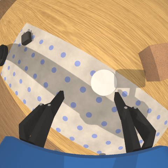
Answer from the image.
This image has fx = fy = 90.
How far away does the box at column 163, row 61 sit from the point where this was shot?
About 14.0 centimetres from the camera.
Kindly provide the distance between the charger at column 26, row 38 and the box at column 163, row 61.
Somewhere around 37.6 centimetres.
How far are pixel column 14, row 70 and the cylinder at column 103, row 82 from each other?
Just about 30.1 centimetres.
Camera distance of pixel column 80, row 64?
22.6 centimetres from the camera.
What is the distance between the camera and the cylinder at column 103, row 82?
About 19.9 centimetres from the camera.
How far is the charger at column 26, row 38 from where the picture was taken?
It's about 22.6 centimetres away.
